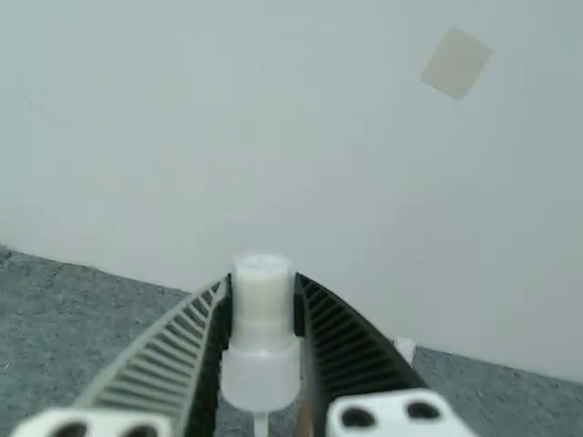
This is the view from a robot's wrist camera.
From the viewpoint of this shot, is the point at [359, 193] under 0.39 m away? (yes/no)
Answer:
no
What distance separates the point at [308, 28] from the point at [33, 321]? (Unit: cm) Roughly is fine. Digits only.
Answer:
40
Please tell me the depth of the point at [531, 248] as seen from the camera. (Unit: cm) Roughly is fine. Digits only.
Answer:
56
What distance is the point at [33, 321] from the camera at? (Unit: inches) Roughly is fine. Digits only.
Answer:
16
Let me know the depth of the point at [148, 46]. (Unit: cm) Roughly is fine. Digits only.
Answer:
40
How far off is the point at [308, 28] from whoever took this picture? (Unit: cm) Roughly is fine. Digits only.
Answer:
41
